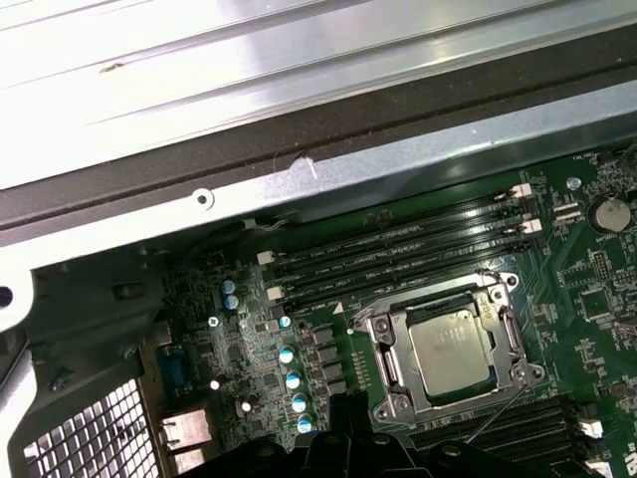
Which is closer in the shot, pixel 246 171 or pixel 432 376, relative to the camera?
pixel 246 171

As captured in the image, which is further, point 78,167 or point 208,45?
point 208,45

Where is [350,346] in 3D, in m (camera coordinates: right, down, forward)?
(0.020, 0.059, 0.232)

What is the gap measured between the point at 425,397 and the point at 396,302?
0.056 meters

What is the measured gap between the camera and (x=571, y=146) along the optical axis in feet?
0.709

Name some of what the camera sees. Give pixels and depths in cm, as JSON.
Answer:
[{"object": "cover", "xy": [389, 362], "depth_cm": 22.5}, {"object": "chip", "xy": [452, 349], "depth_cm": 22.3}]

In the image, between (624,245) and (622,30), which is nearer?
(622,30)

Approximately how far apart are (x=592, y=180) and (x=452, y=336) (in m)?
0.127

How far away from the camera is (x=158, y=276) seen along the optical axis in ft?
0.617

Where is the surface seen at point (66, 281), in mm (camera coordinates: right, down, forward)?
(-75, 11, 117)

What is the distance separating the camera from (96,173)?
0.085 meters

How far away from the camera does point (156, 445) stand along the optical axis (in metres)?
0.196

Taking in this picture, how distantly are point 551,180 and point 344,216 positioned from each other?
0.126 meters

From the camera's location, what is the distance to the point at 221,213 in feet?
0.284

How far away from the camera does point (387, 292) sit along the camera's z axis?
0.233 m

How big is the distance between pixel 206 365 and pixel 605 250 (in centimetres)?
24.7

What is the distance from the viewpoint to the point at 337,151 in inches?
3.39

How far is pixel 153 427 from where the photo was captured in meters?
0.198
